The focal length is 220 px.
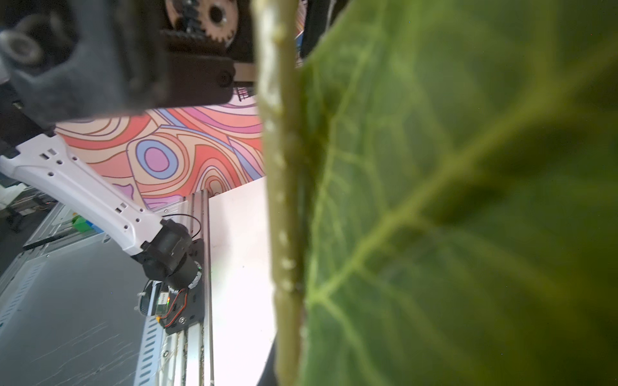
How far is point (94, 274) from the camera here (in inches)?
21.27

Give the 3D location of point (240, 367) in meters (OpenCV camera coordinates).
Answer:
(-0.093, 0.263, 0.347)

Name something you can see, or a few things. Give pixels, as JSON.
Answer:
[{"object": "leaf", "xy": [469, 200]}]

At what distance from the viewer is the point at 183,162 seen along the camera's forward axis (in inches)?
25.83

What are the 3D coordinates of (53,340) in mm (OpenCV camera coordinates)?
(-494, 279, 436)

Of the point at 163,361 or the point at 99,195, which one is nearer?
the point at 99,195

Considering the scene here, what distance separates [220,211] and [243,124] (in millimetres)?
250

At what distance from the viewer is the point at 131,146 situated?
0.586 meters

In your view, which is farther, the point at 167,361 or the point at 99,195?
the point at 167,361

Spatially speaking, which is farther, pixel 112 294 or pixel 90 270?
pixel 90 270

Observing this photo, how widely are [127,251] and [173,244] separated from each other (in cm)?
6.7

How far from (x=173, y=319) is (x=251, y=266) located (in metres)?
0.165

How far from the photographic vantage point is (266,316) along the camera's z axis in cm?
39.6

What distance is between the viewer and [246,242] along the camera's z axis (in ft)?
1.728

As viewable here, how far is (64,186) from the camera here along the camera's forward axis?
303mm

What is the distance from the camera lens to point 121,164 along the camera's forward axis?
602mm

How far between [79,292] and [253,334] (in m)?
0.457

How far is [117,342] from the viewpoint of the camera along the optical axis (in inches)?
16.16
